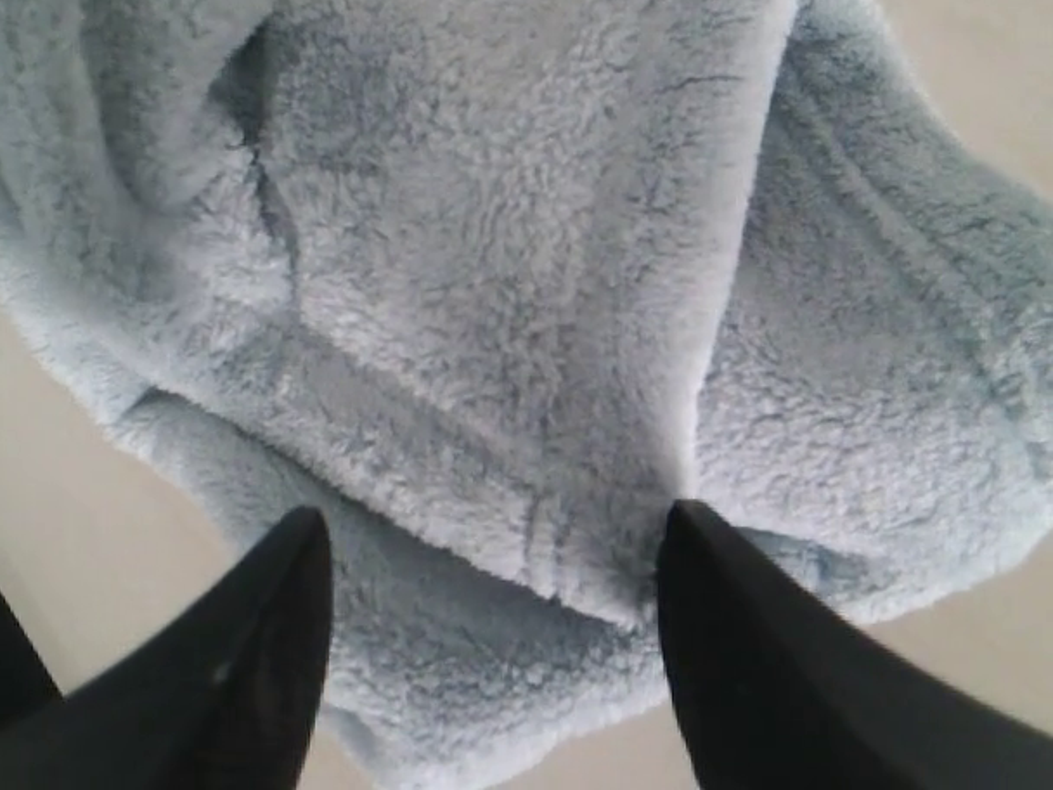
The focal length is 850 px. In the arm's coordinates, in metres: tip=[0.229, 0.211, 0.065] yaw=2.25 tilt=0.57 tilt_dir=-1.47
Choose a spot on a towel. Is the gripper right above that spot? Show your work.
Towel: at (515, 288)
Going straight down, the gripper lands at: (530, 542)
Offset right in the image ≈ -0.001 m
Offset up in the image ≈ 0.040 m
Image right, in the arm's axes = (cos(yaw), sin(yaw)) = (cos(2.25), sin(2.25)) = (-0.628, 0.778)
Image up, in the arm's axes = (-sin(yaw), cos(yaw)) = (-0.778, -0.628)
Move = offset right × image right + offset up × image up = -0.001 × (-0.628, 0.778) + 0.040 × (-0.778, -0.628) = (-0.030, -0.026) m
Goal = tip + move = (0.229, 0.211) + (-0.030, -0.026) = (0.199, 0.185) m
Distance to move = √((-0.030)² + (-0.026)²) = 0.040 m
Lined up (within 0.02 m)? 0.040 ≥ 0.02, so no
